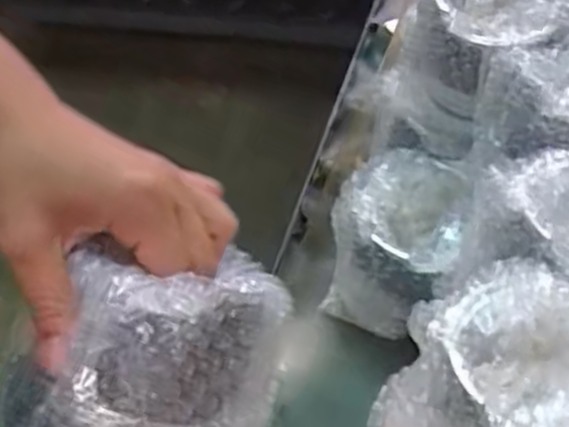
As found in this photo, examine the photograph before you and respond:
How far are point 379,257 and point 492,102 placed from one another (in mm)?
139

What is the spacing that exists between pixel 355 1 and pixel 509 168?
1.292m

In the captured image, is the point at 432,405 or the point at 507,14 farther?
the point at 507,14

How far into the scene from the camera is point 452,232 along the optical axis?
583 millimetres

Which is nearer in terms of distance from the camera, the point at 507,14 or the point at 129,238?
the point at 129,238

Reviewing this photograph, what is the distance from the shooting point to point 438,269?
1.860 feet

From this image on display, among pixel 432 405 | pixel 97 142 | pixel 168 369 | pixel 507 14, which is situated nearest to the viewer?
pixel 168 369

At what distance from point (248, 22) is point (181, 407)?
1697 millimetres

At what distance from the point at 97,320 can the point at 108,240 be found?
0.040 meters

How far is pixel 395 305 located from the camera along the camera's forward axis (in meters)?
0.604

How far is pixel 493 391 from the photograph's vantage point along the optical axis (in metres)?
0.380

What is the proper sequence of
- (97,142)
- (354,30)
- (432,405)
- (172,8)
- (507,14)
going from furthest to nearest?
(172,8) → (354,30) → (507,14) → (432,405) → (97,142)

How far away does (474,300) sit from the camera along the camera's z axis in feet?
1.390

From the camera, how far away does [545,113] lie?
0.505 meters

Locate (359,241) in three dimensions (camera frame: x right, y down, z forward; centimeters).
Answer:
(5.7, 2.2, 58.1)

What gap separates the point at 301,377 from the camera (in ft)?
2.028

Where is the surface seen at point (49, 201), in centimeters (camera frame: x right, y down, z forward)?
(-10.0, -0.5, 33.2)

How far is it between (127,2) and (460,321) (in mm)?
1763

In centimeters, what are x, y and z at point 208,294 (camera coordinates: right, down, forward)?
(-3.2, 3.4, 32.0)

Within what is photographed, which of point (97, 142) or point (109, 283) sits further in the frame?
point (97, 142)

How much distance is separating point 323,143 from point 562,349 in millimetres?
435

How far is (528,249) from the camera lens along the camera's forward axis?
436mm

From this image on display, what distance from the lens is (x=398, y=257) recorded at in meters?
0.558
